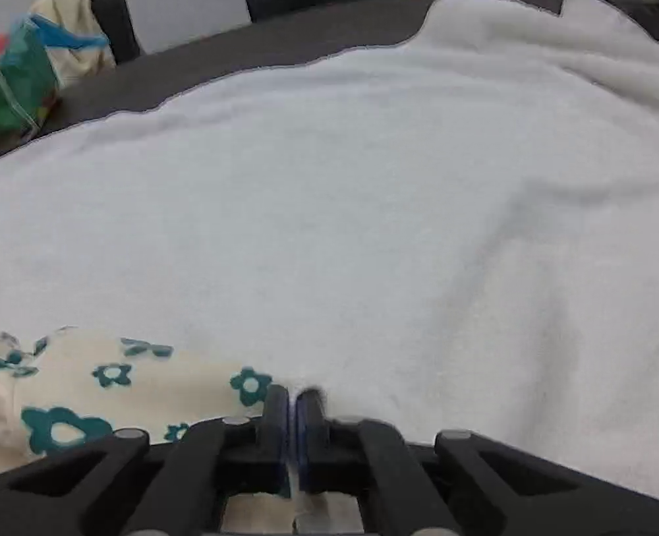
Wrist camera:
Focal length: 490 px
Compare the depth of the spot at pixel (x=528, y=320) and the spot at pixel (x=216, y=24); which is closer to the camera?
The spot at pixel (x=528, y=320)
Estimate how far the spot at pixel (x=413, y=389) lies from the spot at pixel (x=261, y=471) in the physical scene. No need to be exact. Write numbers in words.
One hundred seven millimetres
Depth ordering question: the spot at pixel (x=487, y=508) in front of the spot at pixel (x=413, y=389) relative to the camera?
Yes
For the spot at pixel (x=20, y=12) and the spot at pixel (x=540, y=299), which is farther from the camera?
The spot at pixel (x=20, y=12)
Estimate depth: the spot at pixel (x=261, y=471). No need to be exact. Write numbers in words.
Eighty-nine millimetres
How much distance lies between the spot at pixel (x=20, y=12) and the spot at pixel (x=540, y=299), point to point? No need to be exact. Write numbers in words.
Two thousand eight hundred seven millimetres
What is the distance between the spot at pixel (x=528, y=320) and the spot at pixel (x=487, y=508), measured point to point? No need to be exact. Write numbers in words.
One hundred fifty millimetres
